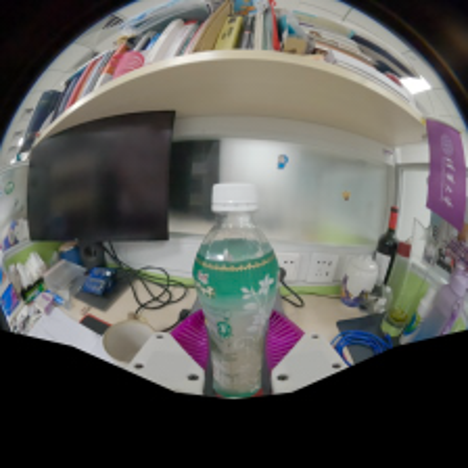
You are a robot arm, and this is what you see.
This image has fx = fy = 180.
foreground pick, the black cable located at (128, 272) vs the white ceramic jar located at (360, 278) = the white ceramic jar
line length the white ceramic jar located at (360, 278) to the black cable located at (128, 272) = 0.631 m
